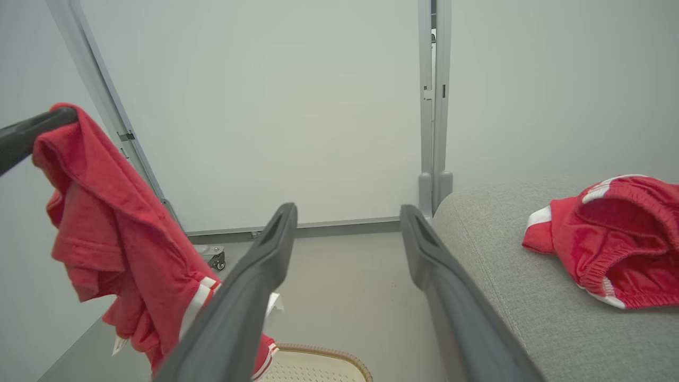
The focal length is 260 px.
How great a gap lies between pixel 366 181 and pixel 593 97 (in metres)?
0.675

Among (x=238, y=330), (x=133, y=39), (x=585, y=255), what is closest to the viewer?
(x=238, y=330)

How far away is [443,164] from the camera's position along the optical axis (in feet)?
2.688

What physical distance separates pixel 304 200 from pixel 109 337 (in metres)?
0.712

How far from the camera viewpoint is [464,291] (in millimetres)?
69

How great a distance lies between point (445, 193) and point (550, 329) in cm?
63.2

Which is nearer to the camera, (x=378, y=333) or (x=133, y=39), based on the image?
(x=378, y=333)

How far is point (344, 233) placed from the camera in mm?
1011

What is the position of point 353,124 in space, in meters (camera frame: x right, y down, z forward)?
(0.045, -0.203, 0.802)

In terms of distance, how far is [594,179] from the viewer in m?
0.419

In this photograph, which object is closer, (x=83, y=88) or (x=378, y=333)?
(x=378, y=333)

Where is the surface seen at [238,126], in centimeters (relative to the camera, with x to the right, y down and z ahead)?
(-32.0, -21.0, 83.9)

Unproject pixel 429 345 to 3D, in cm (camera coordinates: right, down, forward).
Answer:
(20.3, 34.3, 57.3)

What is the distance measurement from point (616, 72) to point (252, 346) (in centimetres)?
102.2

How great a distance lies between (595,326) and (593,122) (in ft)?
2.509

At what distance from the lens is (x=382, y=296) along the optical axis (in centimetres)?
71.6

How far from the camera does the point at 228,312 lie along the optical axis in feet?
0.209

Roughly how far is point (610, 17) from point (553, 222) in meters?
0.699

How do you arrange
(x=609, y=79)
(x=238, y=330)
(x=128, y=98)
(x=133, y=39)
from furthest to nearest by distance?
(x=128, y=98), (x=133, y=39), (x=609, y=79), (x=238, y=330)

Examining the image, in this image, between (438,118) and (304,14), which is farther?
(438,118)

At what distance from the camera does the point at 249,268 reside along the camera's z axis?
7.7 centimetres

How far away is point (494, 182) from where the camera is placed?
497 millimetres

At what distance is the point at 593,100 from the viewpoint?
687 mm
